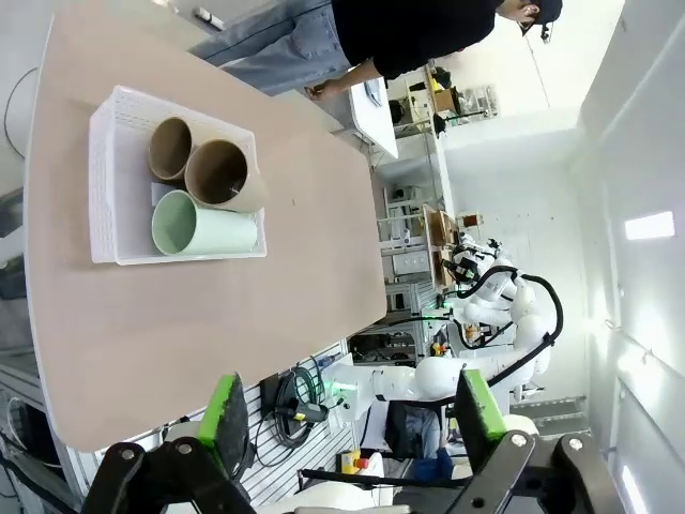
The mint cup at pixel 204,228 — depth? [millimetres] Roughly 482 mm.
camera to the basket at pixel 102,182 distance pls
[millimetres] Roughly 412 mm.
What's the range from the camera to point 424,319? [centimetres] Roughly 261.2 cm.
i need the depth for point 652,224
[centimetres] Roughly 233.5 cm.
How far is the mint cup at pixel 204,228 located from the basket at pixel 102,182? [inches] Roughly 5.9 in.
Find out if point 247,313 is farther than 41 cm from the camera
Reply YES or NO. YES.
